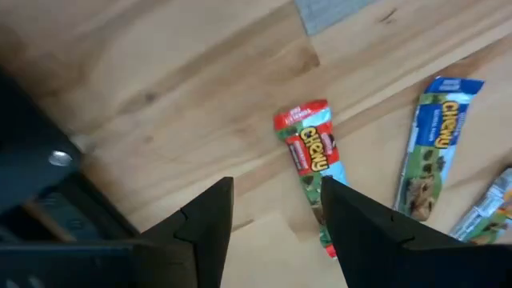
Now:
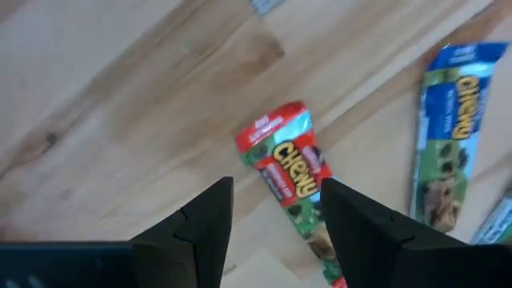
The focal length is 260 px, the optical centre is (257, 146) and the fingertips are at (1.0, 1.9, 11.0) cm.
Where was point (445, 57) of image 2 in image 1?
[436, 84]
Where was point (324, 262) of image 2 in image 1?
[322, 227]
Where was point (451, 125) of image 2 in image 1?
[435, 136]
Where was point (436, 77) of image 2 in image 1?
[428, 98]
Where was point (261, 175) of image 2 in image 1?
[288, 148]
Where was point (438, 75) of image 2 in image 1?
[430, 97]
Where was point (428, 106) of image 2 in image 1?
[419, 119]
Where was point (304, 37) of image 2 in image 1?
[336, 55]
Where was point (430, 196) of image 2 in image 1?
[412, 189]
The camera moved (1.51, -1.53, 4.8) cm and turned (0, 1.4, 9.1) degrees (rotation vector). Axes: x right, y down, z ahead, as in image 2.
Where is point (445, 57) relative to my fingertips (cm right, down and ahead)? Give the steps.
Match in image 1: (436, 84)
Lens distortion: small
Corrected for the turn = (436, 84) rotated by (0, -1.4, -9.1) degrees = (415, 58)
Shift in x = 415 − 445 = -30 px
Pixels from centre = 415 − 257 = 158 px
Depth = (focal length × move right − pixels from centre × move ahead) / shift = (260 × 1.51 − 158 × 4.8) / (-30) = (392.6 − 758.4) / (-30) = -365.8 / (-30) = 12.2 cm
Right of the camera = (x − centre x) × depth / focal length = (445 − 257) × 12.2 / 260 = 8.8 cm
Down from the camera = (y − centre y) × depth / focal length = (57 − 146) × 12.2 / 260 = -4.2 cm
From the fingertips = (right, down, depth) − fingertips = (8.8, -4.2, 12.2) − (1.0, 1.9, 11.0) = (7.8, -6.1, 1.2) cm
If I closed now, would that point be between the fingertips? no
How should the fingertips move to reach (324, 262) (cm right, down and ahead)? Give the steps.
Match in image 1: (322, 227)
Lens distortion: small
Corrected for the turn = (322, 227) rotated by (0, -1.4, -9.1) degrees = (327, 216)
Shift in y = 216 − 262 = -46 px
Pixels from centre = 216 − 146 = 70 px
Depth = (focal length × move down − pixels from centre × move ahead) / shift = (260 × (-1.53) − 70 × 4.8) / (-46) = (-397.8 − 336) / (-46) = -733.8 / (-46) = 16.0 cm
Right of the camera = (x − centre x) × depth / focal length = (324 − 257) × 16.0 / 260 = 4.1 cm
Down from the camera = (y − centre y) × depth / focal length = (262 − 146) × 16.0 / 260 = 7.1 cm
From the fingertips = (right, down, depth) − fingertips = (4.1, 7.1, 16.0) − (1.0, 1.9, 11.0) = (3.1, 5.2, 5.0) cm
If I closed now, would that point be between the fingertips? no
